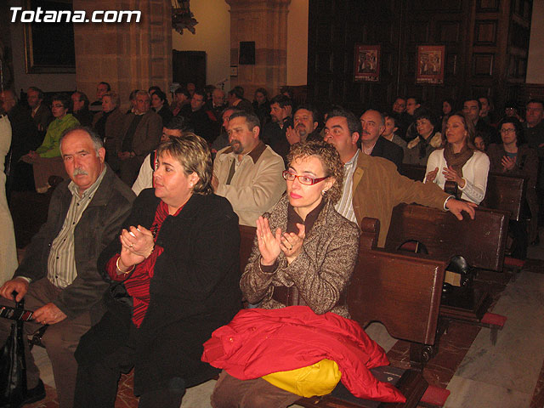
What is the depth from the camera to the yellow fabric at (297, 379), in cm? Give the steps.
Edges: (268, 383), (337, 364)
Real size across the view ~ 27.8 cm
Size in pixels = sqrt((337 - 268)**2 + (383 - 364)**2) = 72 px
Focal length ~ 560 px
Depth = focal length * real size / size in pixels = 560 * 27.8 / 72 = 216.2 cm
